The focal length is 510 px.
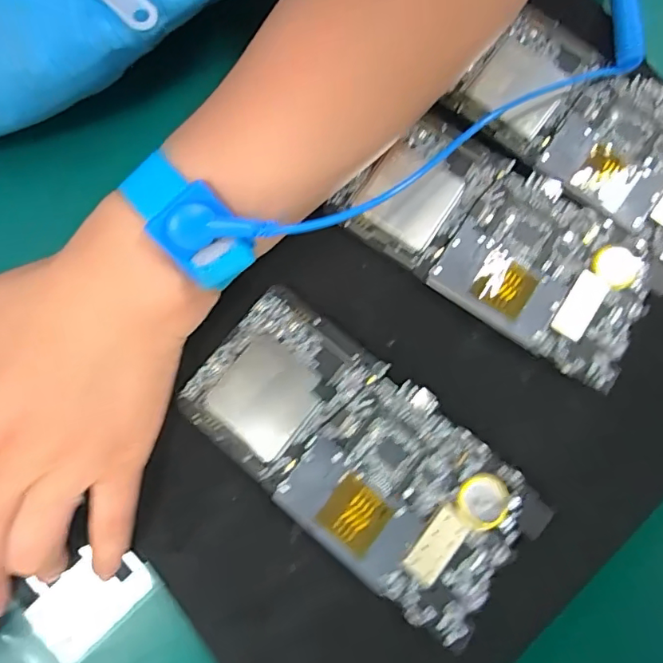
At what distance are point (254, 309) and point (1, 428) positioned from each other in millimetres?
108

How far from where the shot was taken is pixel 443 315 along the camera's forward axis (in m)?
0.239

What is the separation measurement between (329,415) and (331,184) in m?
0.101

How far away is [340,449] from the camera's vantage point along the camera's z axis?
8.92 inches

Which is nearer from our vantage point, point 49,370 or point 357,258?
point 49,370

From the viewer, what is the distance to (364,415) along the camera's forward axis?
230 millimetres

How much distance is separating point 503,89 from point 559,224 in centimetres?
7.3

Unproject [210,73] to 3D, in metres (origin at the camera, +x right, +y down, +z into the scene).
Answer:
(-0.056, -0.118, 0.223)

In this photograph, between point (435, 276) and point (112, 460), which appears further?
point (435, 276)

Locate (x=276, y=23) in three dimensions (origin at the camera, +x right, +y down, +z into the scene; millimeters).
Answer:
(-22, -122, 191)

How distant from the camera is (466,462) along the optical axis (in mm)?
225

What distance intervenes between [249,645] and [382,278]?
0.551 feet

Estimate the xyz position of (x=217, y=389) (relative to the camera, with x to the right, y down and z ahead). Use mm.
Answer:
(-51, 26, 232)

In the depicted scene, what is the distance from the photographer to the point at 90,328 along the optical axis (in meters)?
0.188

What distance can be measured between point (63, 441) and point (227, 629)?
106mm

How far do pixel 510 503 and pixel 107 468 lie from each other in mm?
165

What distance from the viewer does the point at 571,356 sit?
23.2 cm

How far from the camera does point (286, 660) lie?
22.3cm

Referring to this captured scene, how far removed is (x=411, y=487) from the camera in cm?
22.5

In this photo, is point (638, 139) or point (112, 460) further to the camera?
point (638, 139)

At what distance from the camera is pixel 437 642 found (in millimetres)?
216
